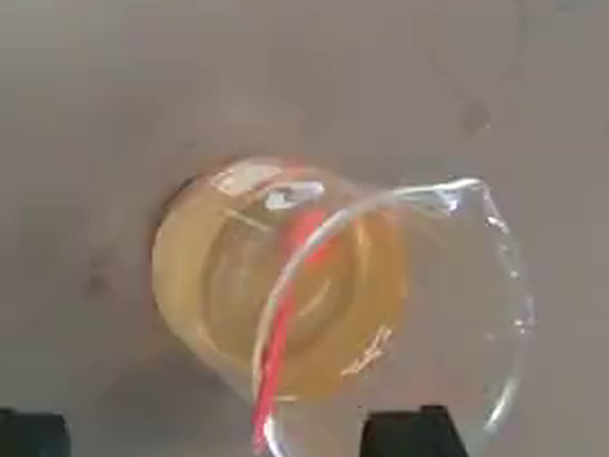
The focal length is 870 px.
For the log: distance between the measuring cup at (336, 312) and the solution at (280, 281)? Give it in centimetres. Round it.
8 centimetres

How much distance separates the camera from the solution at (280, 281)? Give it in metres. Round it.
0.20 metres

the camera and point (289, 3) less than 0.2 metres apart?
No

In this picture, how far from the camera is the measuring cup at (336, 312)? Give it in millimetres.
270 millimetres

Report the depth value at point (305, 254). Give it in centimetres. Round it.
20 centimetres

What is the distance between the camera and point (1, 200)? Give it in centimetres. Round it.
25 centimetres

